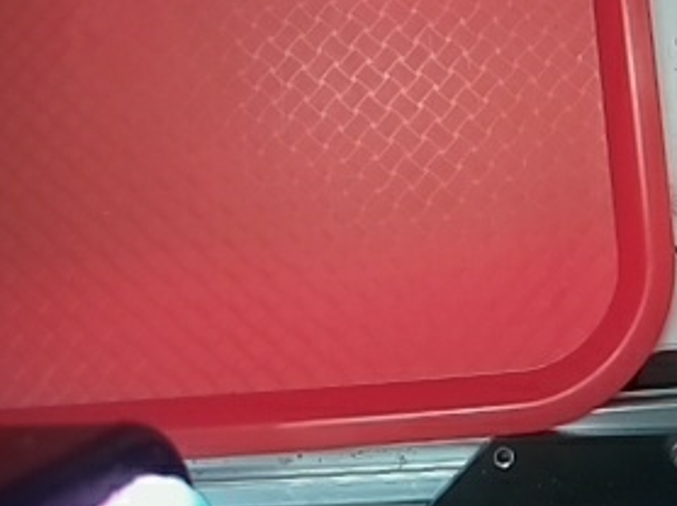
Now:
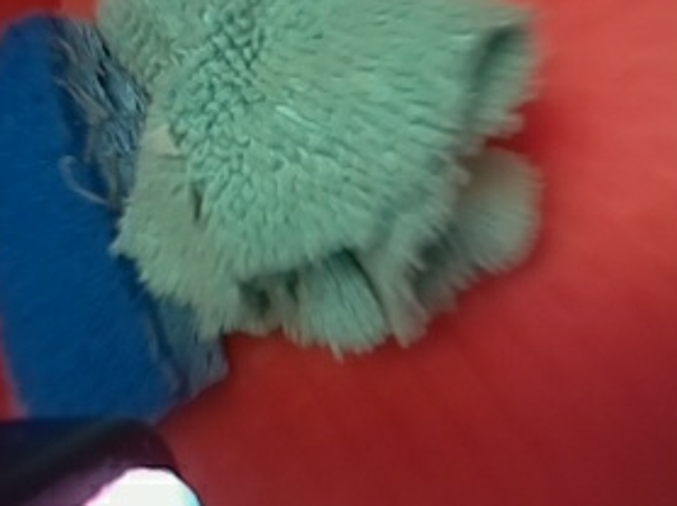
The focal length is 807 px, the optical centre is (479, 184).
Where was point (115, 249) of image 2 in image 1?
out of view
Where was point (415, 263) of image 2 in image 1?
out of view
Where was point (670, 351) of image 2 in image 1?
out of view
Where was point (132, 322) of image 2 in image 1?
out of view
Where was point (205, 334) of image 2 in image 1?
out of view
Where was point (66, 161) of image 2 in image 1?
out of view
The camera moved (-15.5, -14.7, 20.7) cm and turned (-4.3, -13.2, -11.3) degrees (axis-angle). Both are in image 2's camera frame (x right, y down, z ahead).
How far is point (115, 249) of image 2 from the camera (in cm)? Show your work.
In image 1: out of view, so can't triangulate
Estimated depth ≈ 11.9 cm
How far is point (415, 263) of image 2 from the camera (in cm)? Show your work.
In image 1: out of view, so can't triangulate
Estimated depth ≈ 9.9 cm
